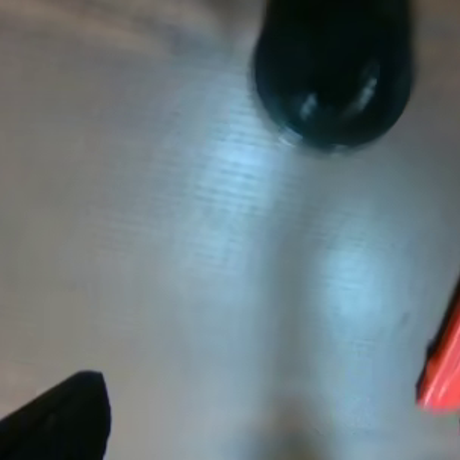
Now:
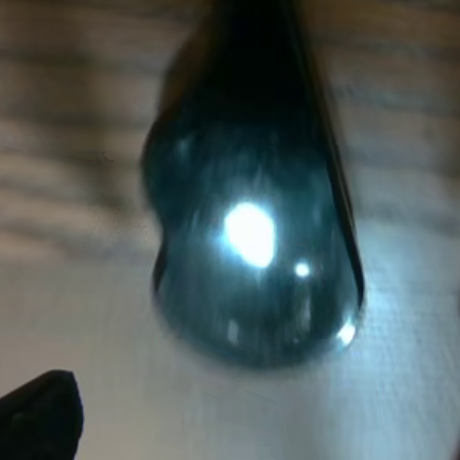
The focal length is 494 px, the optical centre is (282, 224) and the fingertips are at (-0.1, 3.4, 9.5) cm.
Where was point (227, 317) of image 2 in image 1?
[309, 89]
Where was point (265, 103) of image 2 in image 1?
out of view
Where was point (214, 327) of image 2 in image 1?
[295, 98]
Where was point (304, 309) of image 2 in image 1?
[368, 87]
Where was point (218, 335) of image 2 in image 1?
[297, 107]
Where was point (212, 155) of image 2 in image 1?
out of view
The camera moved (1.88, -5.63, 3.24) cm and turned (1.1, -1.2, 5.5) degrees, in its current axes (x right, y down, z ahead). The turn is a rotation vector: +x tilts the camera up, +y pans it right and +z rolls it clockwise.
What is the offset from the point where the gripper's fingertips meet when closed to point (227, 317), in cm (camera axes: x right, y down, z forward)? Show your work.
Same point in image 1: (309, 89)
Lens distortion: small
Corrected for the turn = (309, 89) rotated by (-1.1, 1.2, -5.5) degrees = (307, 97)
Parallax in y = 97 - 317 = -220 px
Pixels from centre = 97 - 224 = -127 px
Depth = (focal length × move down - pixels from centre × move ahead) / parallax = (494 × (-5.63) - (-127) × 3.24) / (-220) = (-2781.22 - (-411.48)) / (-220) = -2369.74 / (-220) = 10.8 cm
Right of the camera = (x - centre x) × depth / focal length = (227 - 282) × 10.8 / 494 = -1.2 cm
Down from the camera = (y - centre y) × depth / focal length = (317 - 224) × 10.8 / 494 = 2.0 cm
From the fingertips = (right, down, depth) - fingertips = (-1.2, 2.0, 10.8) - (-0.1, 3.4, 9.5) = (-1.1, -1.4, 1.3) cm
Between the fingers? no
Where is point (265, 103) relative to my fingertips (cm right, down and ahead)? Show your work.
Same point in image 1: out of view, so can't triangulate
Estimated depth ≈ 8.6 cm
Right of the camera = (x - centre x) × depth / focal length = (265 - 282) × 8.6 / 494 = -0.3 cm
Down from the camera = (y - centre y) × depth / focal length = (103 - 224) × 8.6 / 494 = -2.1 cm
From the fingertips = (right, down, depth) - fingertips = (-0.3, -2.1, 8.6) - (-0.1, 3.4, 9.5) = (-0.2, -5.5, -0.9) cm
Between the fingers? no
